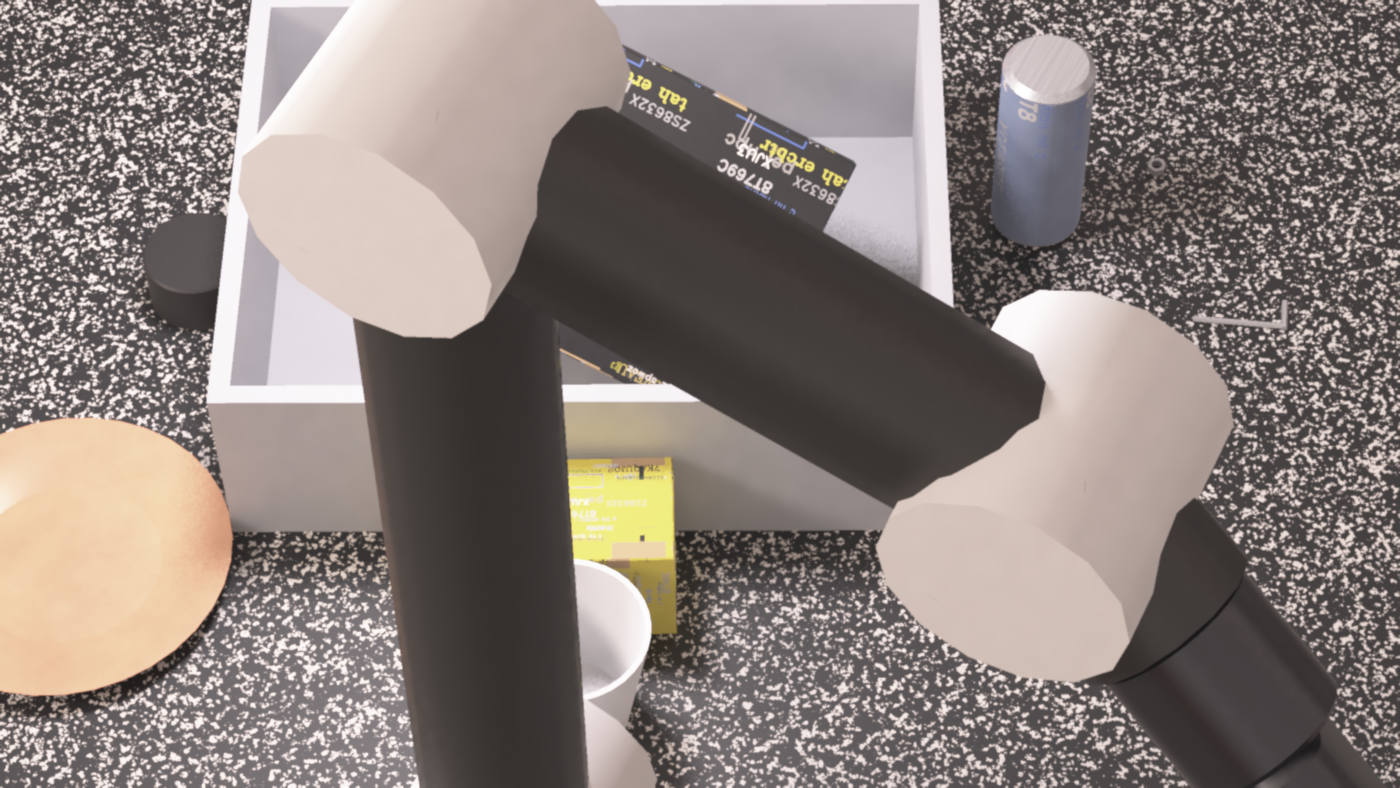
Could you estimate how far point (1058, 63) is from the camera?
2005 mm

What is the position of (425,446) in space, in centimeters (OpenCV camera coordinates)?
(-10.9, 2.1, 141.0)

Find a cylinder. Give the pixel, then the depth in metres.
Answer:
(186,269), 2.047 metres

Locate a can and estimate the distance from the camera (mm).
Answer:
(1042, 139), 2016 mm

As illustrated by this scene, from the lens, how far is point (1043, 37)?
201.7cm

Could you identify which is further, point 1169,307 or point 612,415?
point 1169,307

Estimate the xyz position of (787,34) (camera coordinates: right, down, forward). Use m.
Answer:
(0.051, -0.211, 2.075)

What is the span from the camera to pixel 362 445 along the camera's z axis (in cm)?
191.4

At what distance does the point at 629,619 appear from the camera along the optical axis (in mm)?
1871

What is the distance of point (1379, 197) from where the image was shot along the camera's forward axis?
211.7 centimetres

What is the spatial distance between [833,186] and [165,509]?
16.34 inches

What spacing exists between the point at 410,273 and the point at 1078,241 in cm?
87.7

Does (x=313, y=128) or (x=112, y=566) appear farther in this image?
(x=112, y=566)

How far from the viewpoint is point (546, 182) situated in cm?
128.7

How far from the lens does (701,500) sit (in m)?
1.95

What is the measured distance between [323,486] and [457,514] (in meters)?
0.51

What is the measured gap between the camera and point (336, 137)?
124.6 centimetres

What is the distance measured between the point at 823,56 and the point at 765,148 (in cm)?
14.6

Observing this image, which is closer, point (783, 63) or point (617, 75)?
point (617, 75)
